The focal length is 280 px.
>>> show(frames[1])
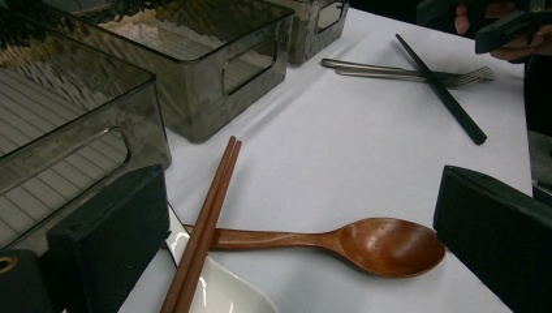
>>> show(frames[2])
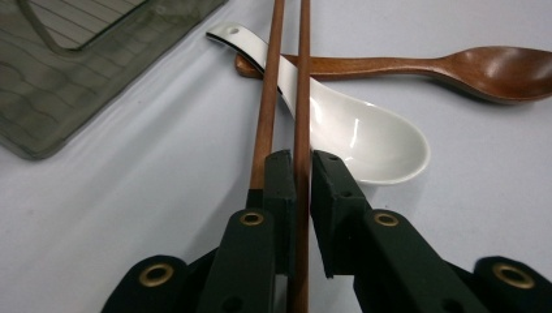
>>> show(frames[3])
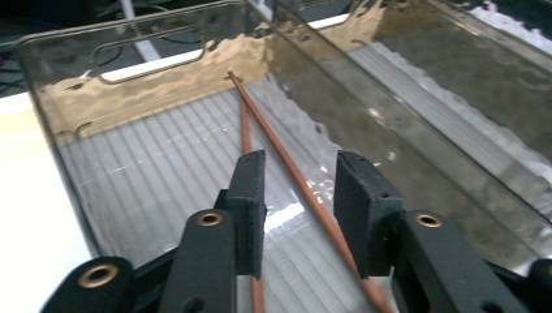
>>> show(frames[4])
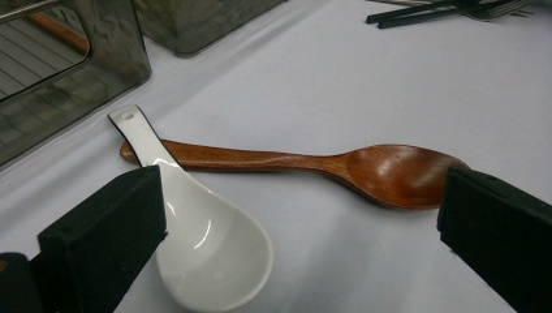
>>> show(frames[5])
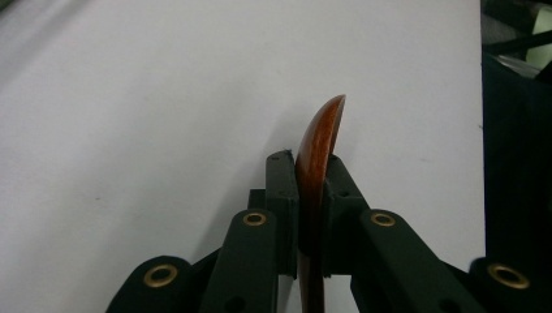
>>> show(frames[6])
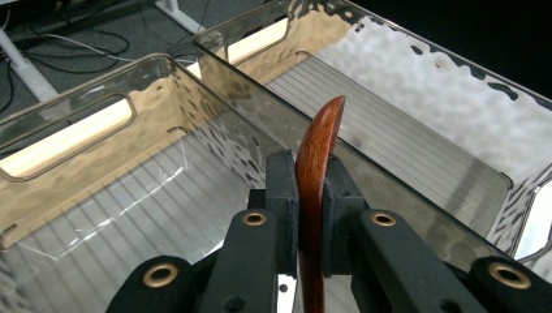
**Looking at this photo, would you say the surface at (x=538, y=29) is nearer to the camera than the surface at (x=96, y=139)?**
No

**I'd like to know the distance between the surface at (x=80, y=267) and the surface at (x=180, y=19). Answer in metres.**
1.586 m

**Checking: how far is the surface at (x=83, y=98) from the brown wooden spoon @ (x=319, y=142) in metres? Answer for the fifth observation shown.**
0.118 m

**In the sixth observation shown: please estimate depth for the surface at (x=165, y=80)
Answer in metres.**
0.212 m

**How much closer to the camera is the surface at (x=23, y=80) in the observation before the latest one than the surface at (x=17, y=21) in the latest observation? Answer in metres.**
1.169 m

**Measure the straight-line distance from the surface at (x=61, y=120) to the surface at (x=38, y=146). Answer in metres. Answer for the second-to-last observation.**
0.015 m

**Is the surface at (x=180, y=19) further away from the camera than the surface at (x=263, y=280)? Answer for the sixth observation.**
Yes

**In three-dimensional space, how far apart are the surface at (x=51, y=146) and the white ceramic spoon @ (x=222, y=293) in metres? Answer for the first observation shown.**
0.114 m

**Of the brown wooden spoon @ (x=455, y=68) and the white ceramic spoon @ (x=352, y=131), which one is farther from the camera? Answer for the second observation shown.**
The brown wooden spoon

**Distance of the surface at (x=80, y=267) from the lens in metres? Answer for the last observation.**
0.181 m

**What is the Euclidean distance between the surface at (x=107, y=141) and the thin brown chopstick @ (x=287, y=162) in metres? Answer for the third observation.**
0.140 m

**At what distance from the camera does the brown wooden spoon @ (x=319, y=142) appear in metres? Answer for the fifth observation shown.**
0.089 m

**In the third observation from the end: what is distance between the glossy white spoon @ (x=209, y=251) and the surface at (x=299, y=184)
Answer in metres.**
0.060 m

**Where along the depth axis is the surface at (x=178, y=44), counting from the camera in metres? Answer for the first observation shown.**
0.376 m

